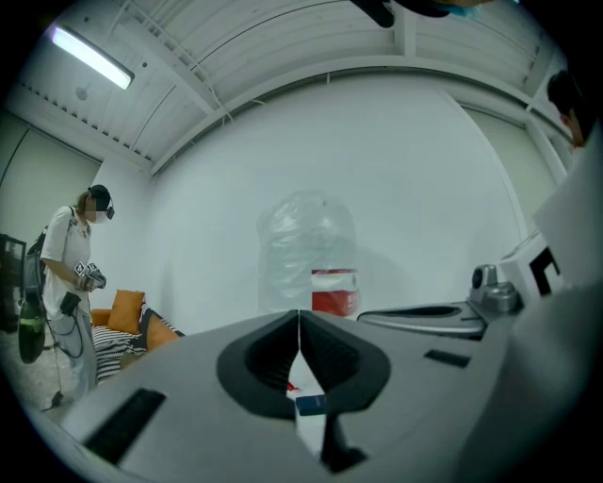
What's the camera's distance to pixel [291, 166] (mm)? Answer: Close to 735 mm.
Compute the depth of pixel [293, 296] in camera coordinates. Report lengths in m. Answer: Pixel [293, 296] sits about 0.268 m away.
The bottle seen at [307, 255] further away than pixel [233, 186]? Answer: No.
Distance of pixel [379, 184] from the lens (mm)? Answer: Estimated at 554 mm.
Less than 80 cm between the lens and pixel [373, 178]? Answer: Yes.
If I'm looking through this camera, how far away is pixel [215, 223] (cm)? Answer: That's 84.4 cm.
